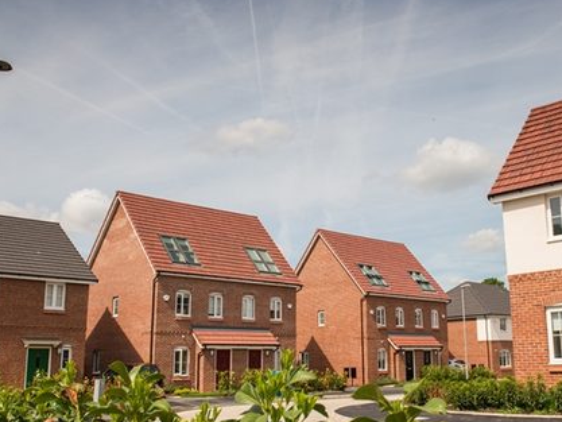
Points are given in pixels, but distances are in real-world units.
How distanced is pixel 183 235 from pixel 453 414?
87.9 feet

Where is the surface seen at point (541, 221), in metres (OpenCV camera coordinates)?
(7.47, 0.30, 18.12)

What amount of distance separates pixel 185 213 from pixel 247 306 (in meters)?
7.29

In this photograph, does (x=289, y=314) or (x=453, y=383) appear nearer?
(x=453, y=383)

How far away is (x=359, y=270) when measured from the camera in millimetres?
44992

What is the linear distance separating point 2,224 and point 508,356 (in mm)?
40536

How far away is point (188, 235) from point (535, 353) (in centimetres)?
2597

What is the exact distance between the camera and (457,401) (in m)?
16.0

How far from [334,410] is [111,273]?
23.5m

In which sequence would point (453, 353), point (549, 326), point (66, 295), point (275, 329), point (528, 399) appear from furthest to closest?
point (453, 353) > point (275, 329) > point (66, 295) > point (549, 326) > point (528, 399)

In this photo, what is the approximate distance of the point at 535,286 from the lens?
702 inches

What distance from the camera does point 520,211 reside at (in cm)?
1869

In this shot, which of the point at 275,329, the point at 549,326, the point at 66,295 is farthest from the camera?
the point at 275,329

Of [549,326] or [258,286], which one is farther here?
[258,286]

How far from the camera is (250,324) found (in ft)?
128

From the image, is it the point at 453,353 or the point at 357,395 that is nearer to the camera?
the point at 357,395

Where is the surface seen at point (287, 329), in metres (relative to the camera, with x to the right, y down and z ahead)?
(0.44, 7.43, 40.58)

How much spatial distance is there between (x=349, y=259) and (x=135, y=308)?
16.0m

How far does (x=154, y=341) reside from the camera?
34.1m

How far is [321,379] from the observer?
34.7 m

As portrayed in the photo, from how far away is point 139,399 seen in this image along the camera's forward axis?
3.03 m

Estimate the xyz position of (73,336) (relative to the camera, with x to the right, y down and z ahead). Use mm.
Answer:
(-10404, 6335, 33653)

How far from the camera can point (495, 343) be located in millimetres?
52877
